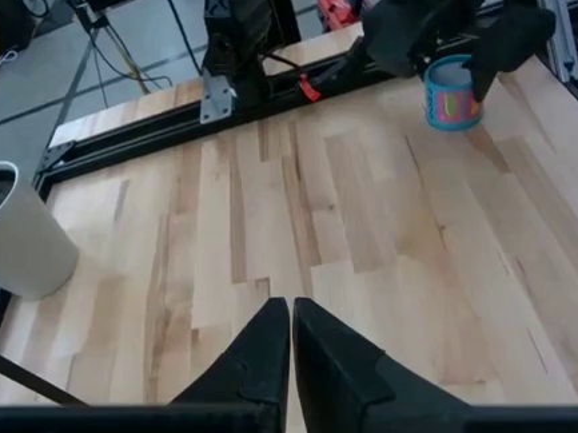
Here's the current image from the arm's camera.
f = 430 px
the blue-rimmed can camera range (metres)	0.484
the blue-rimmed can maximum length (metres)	0.083
